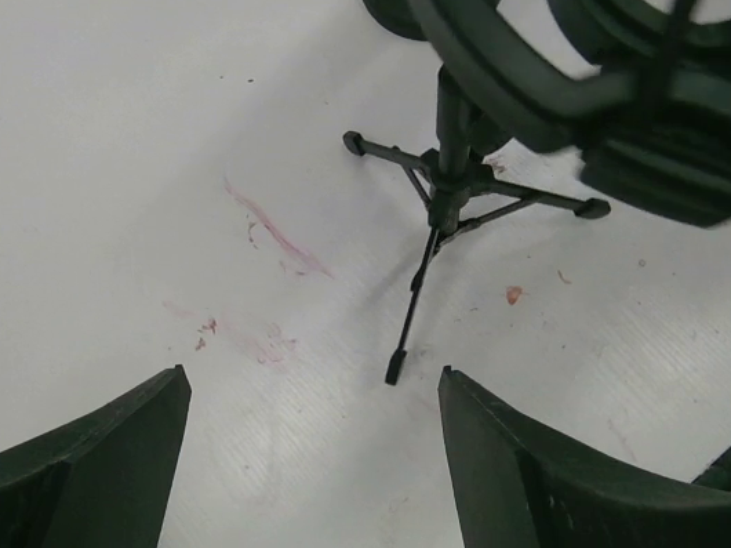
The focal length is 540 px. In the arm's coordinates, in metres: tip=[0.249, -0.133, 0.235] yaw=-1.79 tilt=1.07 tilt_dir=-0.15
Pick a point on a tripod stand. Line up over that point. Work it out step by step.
Tripod stand: pixel (457, 173)
Where the gripper would land: (366, 405)
Offset right in the picture ≈ 0.055 m
Offset up in the picture ≈ 0.112 m
Picture right, in the arm's axes = (cos(yaw), sin(yaw)) = (cos(-1.79), sin(-1.79)) = (-0.217, -0.976)
Picture up, in the arm's axes = (-sin(yaw), cos(yaw)) = (0.976, -0.217)
Move = offset right · picture right + offset up · picture up = 0.055 · (-0.217, -0.976) + 0.112 · (0.976, -0.217) = (0.097, -0.078) m
New position = tip + move = (0.249, -0.133) + (0.097, -0.078) = (0.346, -0.211) m
Length of the move = √(0.097² + (-0.078)²) = 0.124 m
Lined up to begin with (within 0.02 m)? 0.124 ≥ 0.02, so no
